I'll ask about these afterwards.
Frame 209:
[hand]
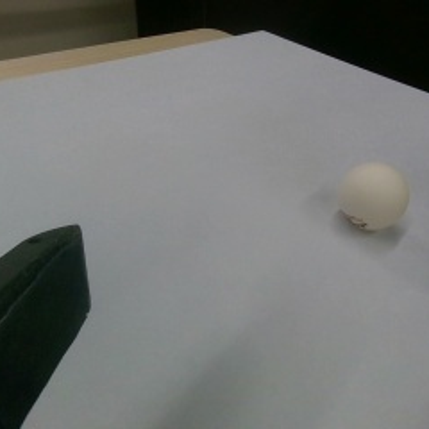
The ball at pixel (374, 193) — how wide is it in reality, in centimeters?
4cm
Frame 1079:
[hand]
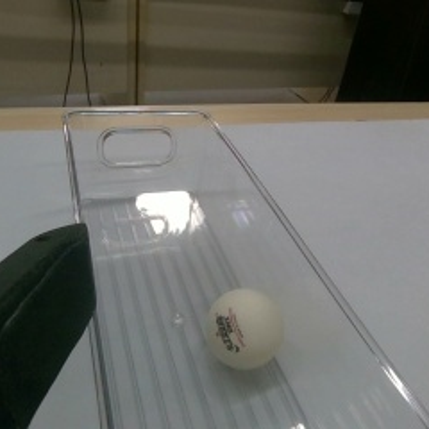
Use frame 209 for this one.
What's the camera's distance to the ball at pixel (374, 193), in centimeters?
21cm
